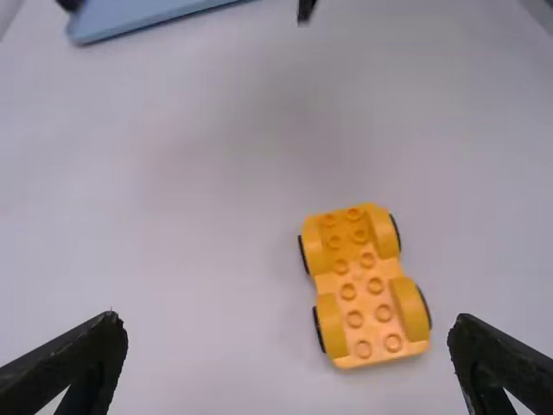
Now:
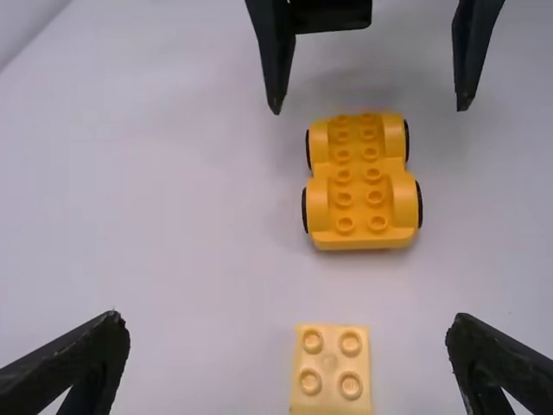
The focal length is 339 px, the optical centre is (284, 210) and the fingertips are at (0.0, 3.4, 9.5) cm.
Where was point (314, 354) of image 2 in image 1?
out of view
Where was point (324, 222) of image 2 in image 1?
[342, 347]
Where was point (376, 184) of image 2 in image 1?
[381, 295]
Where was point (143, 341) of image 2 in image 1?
out of view
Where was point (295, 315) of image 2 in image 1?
out of view
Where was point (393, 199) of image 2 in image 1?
[401, 311]
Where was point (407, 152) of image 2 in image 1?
[399, 248]
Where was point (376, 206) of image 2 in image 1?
[387, 322]
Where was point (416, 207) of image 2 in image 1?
[424, 318]
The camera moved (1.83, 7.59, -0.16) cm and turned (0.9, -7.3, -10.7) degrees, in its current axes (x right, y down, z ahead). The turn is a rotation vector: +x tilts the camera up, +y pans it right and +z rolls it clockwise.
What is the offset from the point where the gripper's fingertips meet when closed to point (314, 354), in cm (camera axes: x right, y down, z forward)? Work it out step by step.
Same point in image 1: out of view, so can't triangulate
Depth by eye: about 14.1 cm
Right of the camera = (x - centre x) * depth / focal length = (314 - 284) * 14.1 / 339 = 1.2 cm
Down from the camera = (y - centre y) * depth / focal length = (354 - 210) * 14.1 / 339 = 6.0 cm
Offset = (right, down, depth) - fingertips = (1.2, 6.0, 14.1) - (0.0, 3.4, 9.5) = (1.2, 2.6, 4.6) cm
Would the fingertips close on that exact spot? no
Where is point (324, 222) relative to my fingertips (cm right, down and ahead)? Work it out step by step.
Same point in image 1: (342, 347)
Lens distortion: small
Corrected for the turn = (342, 347) rotated by (-0.9, 7.3, 10.7) degrees = (360, 370)
Parallax in y = 370 - 222 = 148 px
Pixels from centre = 370 - 210 = 160 px
Depth = (focal length * move down - pixels from centre * move ahead) / parallax = (339 * 7.59 - 160 * (-0.16)) / 148 = (2573.01 - (-25.6)) / 148 = 2598.61 / 148 = 17.6 cm
Right of the camera = (x - centre x) * depth / focal length = (324 - 284) * 17.6 / 339 = 2.1 cm
Down from the camera = (y - centre y) * depth / focal length = (222 - 210) * 17.6 / 339 = 0.6 cm
Offset = (right, down, depth) - fingertips = (2.1, 0.6, 17.6) - (0.0, 3.4, 9.5) = (2.1, -2.8, 8.1) cm
Would the fingertips close on that exact spot? no
